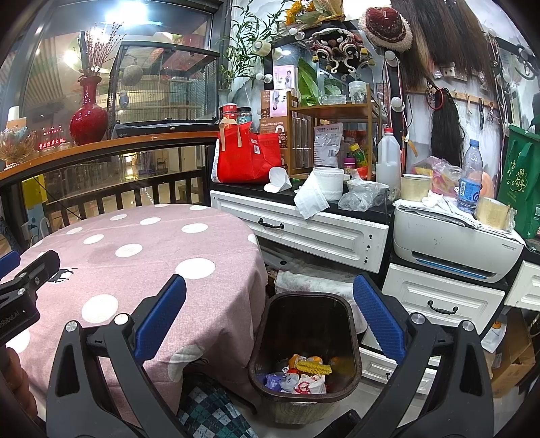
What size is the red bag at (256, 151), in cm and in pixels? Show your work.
True span: about 28.4 cm
Opposite edges: (218, 150), (280, 153)
Span in pixels = sqrt((280 - 218)^2 + (153 - 150)^2) = 62 px
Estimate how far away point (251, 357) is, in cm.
32.6
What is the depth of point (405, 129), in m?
0.63
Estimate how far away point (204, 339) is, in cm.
20.3
